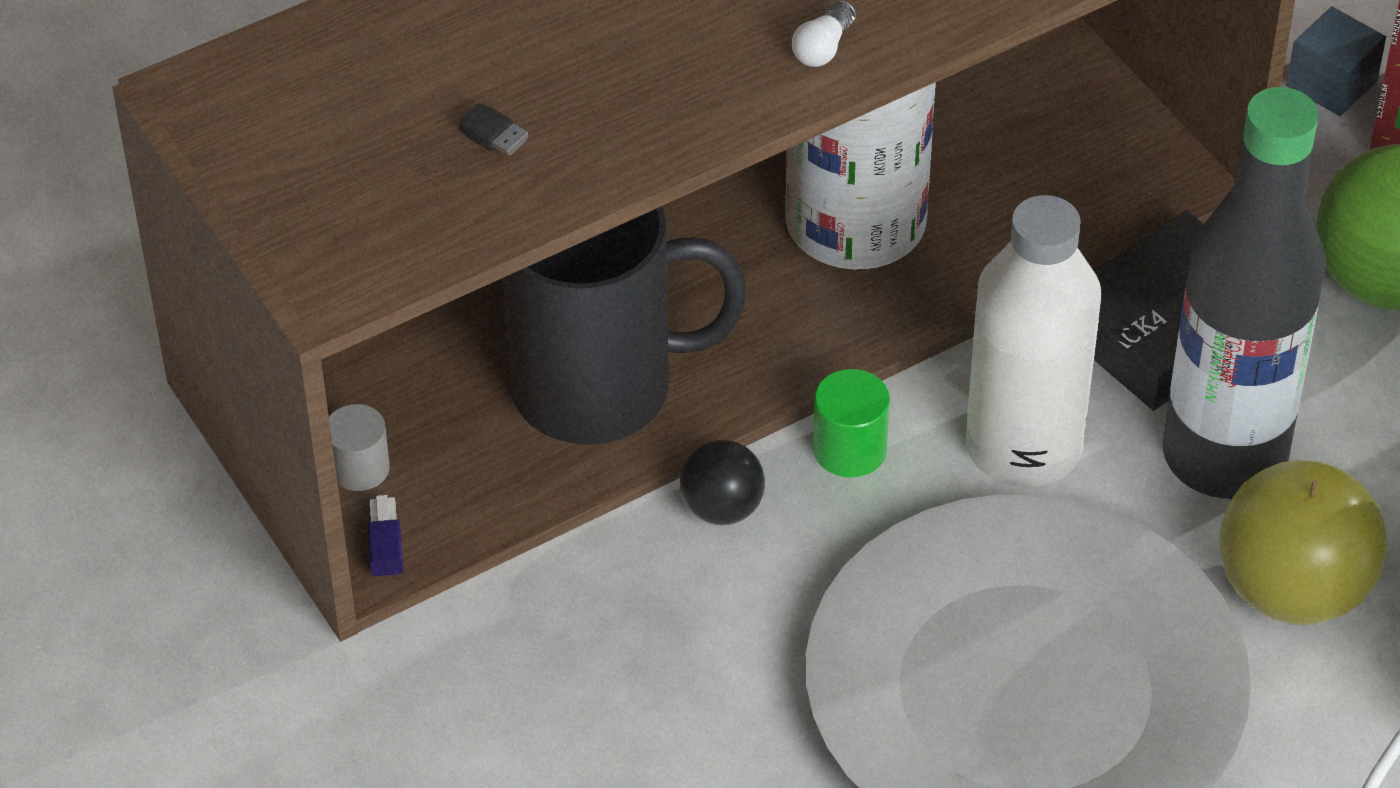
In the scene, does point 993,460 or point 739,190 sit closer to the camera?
point 993,460

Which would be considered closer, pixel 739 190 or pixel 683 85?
pixel 683 85

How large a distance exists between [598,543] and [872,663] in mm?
146

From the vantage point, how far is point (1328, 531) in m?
1.62

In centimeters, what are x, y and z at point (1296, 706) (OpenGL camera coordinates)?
(26.8, -14.1, -164.5)

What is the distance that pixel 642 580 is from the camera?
5.550 feet

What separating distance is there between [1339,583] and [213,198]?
0.53 meters

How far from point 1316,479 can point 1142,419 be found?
130 mm

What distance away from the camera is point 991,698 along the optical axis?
1.64 meters

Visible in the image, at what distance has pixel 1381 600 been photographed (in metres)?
1.68

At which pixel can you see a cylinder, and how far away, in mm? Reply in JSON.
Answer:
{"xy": [359, 447], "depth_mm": 1692}

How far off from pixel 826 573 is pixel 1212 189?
0.30 m

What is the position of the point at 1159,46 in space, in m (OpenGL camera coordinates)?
(0.232, 0.176, -1.848)

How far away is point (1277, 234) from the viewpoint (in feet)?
5.23

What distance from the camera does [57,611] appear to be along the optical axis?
1682mm

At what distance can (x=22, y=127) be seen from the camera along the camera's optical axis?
1.88 meters

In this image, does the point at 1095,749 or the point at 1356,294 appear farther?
the point at 1356,294

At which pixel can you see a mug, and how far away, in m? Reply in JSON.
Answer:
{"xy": [606, 329], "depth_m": 1.669}

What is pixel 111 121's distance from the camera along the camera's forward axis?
1.88 metres
